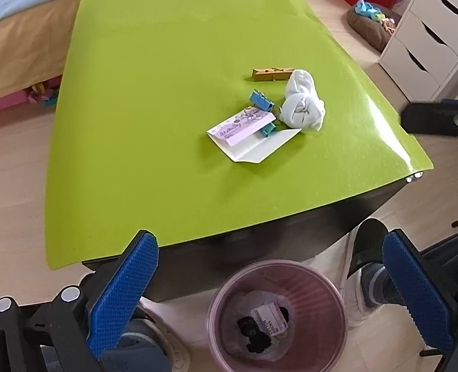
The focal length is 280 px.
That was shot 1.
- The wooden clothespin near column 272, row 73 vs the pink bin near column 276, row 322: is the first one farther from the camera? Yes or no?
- no
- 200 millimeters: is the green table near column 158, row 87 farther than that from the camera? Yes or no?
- yes
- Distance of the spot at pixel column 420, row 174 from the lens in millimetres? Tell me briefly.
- The spot at pixel column 420, row 174 sits about 295 millimeters away.
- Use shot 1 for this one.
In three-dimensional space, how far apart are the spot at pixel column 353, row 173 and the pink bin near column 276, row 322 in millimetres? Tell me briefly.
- They're about 357 millimeters apart.
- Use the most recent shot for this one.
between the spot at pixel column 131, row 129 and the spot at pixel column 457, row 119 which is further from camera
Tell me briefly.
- The spot at pixel column 131, row 129 lies farther out.
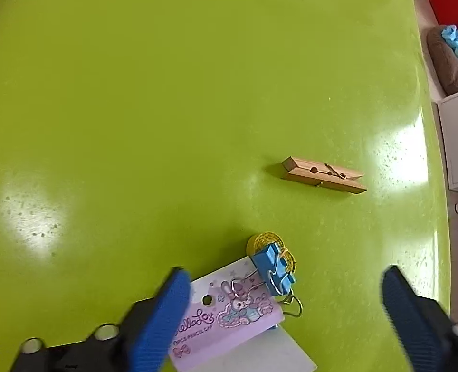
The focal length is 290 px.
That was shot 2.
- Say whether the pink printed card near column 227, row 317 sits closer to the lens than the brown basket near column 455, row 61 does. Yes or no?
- yes
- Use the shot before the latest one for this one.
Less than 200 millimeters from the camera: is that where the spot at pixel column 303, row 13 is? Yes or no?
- no
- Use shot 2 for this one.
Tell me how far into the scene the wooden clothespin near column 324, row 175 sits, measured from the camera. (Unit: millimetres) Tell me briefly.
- That's 175 millimeters.
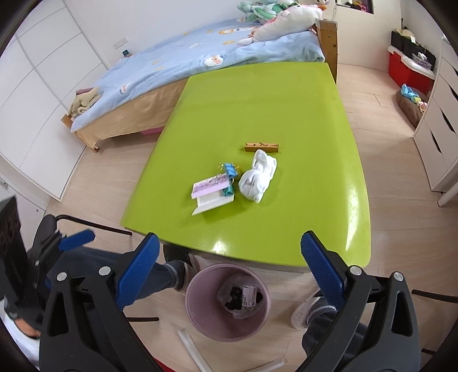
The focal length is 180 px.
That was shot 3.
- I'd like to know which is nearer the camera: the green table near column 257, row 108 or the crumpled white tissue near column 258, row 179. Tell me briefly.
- the crumpled white tissue
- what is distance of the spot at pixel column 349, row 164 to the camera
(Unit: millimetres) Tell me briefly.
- The depth is 245 millimeters.
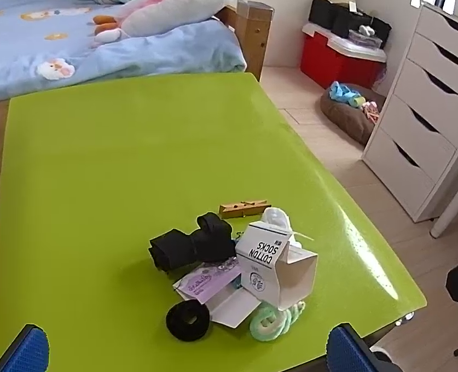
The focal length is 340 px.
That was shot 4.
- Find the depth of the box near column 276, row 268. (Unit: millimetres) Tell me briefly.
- About 249 millimeters.
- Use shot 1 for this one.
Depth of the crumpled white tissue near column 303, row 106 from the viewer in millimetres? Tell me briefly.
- Around 283 millimeters.
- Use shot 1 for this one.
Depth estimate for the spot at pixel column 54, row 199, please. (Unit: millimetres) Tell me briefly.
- It's roughly 250 millimeters from the lens.
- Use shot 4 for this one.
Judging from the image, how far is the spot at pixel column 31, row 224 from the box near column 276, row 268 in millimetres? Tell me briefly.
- I'd say 269 millimeters.
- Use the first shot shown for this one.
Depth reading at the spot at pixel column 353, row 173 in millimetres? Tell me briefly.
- About 283 millimeters.
